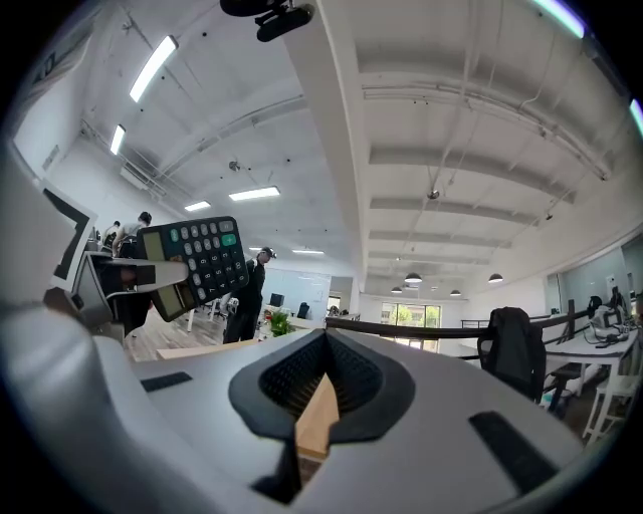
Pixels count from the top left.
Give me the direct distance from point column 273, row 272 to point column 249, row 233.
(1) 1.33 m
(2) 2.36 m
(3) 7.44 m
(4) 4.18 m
(2) 2.36 m

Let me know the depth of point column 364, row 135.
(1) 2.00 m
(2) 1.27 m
(1) 2.00 m

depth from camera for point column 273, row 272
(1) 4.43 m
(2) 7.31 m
(2) 7.31 m

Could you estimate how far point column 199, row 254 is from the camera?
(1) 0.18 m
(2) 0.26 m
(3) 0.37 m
(1) 0.18 m

